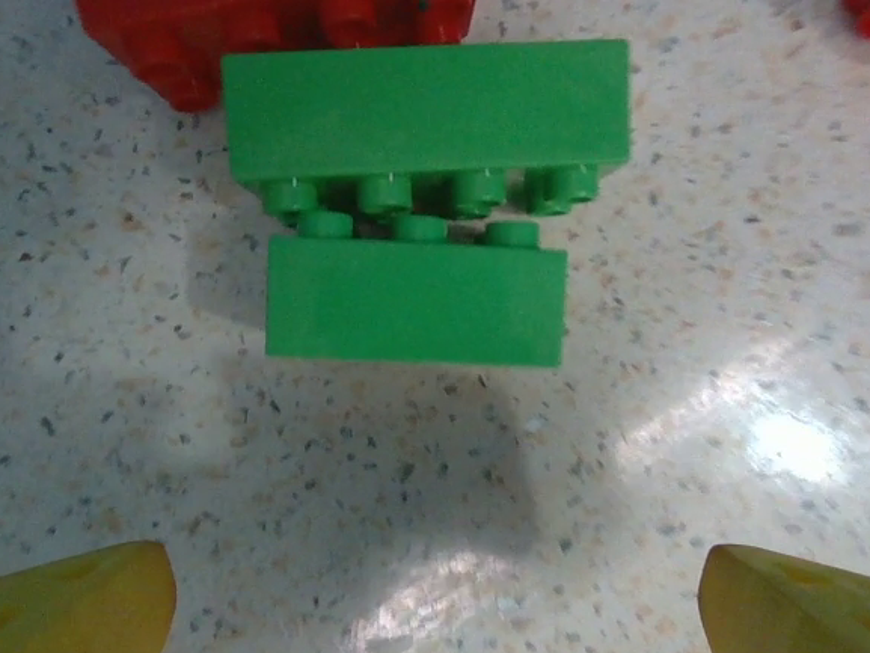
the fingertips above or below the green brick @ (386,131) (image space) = below
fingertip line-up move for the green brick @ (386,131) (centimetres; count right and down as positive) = -0.8, -6.3
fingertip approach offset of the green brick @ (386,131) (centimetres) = 2.9
